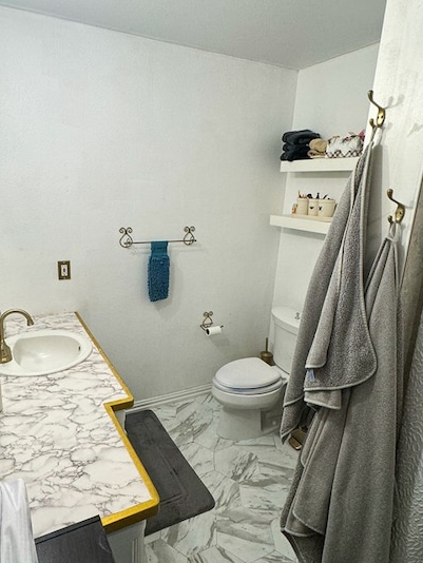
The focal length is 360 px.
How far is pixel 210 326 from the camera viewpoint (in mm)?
2669

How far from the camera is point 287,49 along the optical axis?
7.14ft

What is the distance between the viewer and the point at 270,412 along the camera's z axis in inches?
99.4

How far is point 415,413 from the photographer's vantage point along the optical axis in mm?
1076

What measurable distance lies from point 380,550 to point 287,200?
214 cm

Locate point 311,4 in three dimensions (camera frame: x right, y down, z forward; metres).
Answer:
(0.44, -1.26, 1.68)

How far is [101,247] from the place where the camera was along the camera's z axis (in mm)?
2131

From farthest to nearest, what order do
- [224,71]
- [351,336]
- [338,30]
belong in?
1. [224,71]
2. [338,30]
3. [351,336]

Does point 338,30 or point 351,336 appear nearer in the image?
point 351,336

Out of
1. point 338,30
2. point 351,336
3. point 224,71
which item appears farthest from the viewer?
point 224,71

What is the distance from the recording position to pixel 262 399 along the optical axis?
7.32 ft

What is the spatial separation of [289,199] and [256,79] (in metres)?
0.84

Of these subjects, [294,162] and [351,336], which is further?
[294,162]

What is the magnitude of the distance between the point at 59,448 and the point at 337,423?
0.84 metres

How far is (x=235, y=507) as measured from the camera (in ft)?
6.14

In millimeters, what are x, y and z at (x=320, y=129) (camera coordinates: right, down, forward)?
(692, -1000, 2430)

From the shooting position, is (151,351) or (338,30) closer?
(338,30)

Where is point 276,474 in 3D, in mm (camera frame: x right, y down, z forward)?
(361, 1115, 2128)

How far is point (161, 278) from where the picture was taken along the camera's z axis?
231 cm

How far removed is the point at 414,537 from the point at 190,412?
166 cm

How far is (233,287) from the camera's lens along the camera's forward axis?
2725 mm

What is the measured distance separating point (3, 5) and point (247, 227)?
1.88 m

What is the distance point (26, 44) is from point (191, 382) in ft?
7.71
